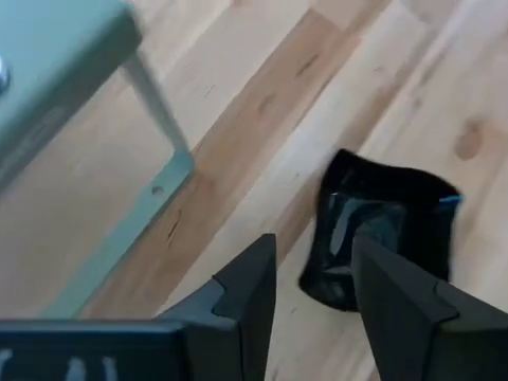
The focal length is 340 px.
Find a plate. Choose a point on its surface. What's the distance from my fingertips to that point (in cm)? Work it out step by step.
Where the fingertips would meet: pixel (320, 253), depth ≈ 11.0 cm
Plate: pixel (387, 229), depth ≈ 22.6 cm
Ahead = object depth - fingertip depth = 22.6 - 11.0 = 11.6 cm
Right of the fingertips ≈ 5.5 cm
Down from the fingertips ≈ 0.5 cm
Straight-line distance = √(ahead² + right² + down²) = √(11.6² + 5.5² + 0.5²) = 12.8 cm
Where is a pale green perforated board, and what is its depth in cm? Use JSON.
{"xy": [34, 73], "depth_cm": 6.3}
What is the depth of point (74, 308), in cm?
19.3
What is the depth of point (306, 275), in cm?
21.7
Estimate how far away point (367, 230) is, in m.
0.23
